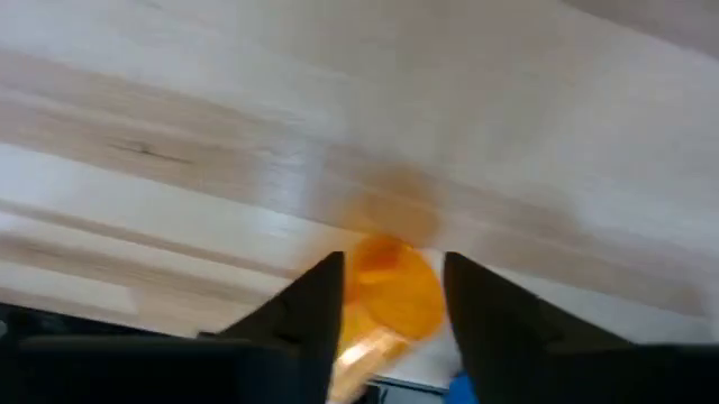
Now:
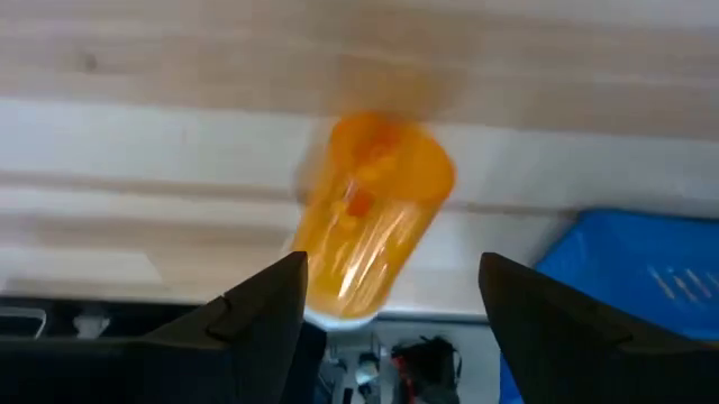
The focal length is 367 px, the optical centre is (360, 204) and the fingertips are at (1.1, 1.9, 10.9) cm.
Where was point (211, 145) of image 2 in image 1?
[229, 226]
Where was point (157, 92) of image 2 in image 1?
[200, 182]
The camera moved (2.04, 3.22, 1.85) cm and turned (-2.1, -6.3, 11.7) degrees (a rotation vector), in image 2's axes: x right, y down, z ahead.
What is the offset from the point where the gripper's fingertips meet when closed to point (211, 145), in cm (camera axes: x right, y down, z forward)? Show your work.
In image 1: (229, 226)
Lens distortion: small
Without the rotation = (229, 226) rotated by (2.1, 6.3, -11.7) degrees = (278, 233)
Shift in y = 233 − 145 = 88 px
Pixels from centre = 233 − 204 = 29 px
Depth = (focal length × move down − pixels from centre × move ahead) ÷ shift = (367 × 3.22 − 29 × 1.85) ÷ 88 = (1181.74 − 53.65) ÷ 88 = 1128.09 ÷ 88 = 12.8 cm
Right of the camera = (x − centre x) × depth ÷ focal length = (211 − 360) × 12.8 ÷ 367 = -5.2 cm
Down from the camera = (y − centre y) × depth ÷ focal length = (145 − 204) × 12.8 ÷ 367 = -2.1 cm
Offset = (right, down, depth) − fingertips = (-5.2, -2.1, 12.8) − (1.1, 1.9, 10.9) = (-6.3, -4.0, 1.9) cm
Is that point where the fingertips would close? no
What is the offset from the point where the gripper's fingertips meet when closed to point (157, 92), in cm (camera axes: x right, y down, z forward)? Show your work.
In image 1: (200, 182)
Lens distortion: small
Without the rotation = (200, 182) rotated by (2.1, 6.3, -11.7) degrees = (243, 197)
Shift in y = 197 − 92 = 105 px
Pixels from centre = 197 − 204 = -7 px
Depth = (focal length × move down − pixels from centre × move ahead) ÷ shift = (367 × 3.22 − (-7) × 1.85) ÷ 105 = (1181.74 − (-12.95)) ÷ 105 = 1194.69 ÷ 105 = 11.4 cm
Right of the camera = (x − centre x) × depth ÷ focal length = (157 − 360) × 11.4 ÷ 367 = -6.3 cm
Down from the camera = (y − centre y) × depth ÷ focal length = (92 − 204) × 11.4 ÷ 367 = -3.5 cm
Offset = (right, down, depth) − fingertips = (-6.3, -3.5, 11.4) − (1.1, 1.9, 10.9) = (-7.4, -5.4, 0.5) cm
Is that point where the fingertips would close? no
